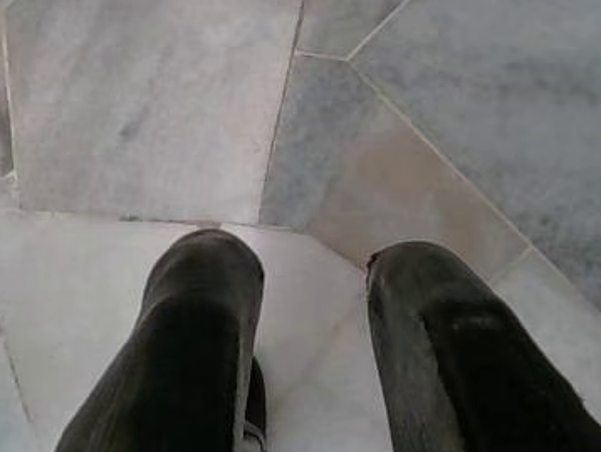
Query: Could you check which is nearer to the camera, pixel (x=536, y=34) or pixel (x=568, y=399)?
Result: pixel (x=568, y=399)
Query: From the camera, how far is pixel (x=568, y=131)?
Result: 66.8 centimeters
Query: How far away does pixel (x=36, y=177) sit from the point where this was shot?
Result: 64.2 centimeters
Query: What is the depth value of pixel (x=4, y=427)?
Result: 62.5 centimeters
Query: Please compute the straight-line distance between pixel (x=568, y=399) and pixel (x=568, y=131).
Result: 65.3 centimeters
